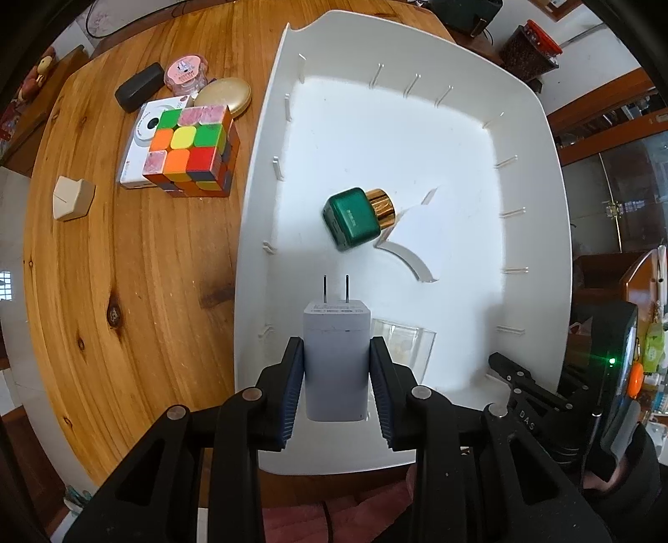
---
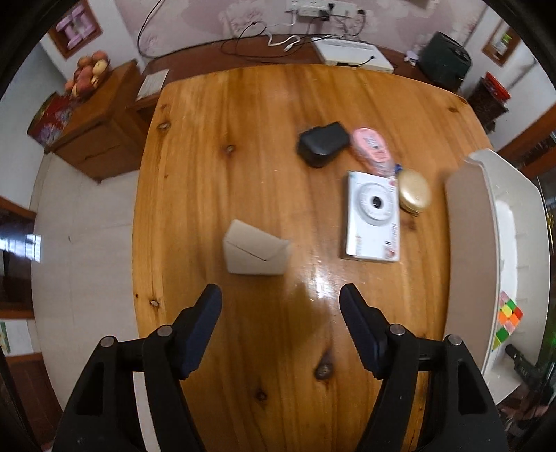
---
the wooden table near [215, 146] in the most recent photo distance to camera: 23.4 centimetres
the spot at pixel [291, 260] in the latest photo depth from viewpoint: 20.5 centimetres
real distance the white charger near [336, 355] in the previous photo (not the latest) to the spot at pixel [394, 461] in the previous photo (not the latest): 7.9 centimetres
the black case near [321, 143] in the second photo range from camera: 20.8 centimetres
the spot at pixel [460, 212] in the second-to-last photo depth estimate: 22.2 centimetres
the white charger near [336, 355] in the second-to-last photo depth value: 11.2 centimetres
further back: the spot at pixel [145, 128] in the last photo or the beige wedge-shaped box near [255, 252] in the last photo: the spot at pixel [145, 128] in the last photo
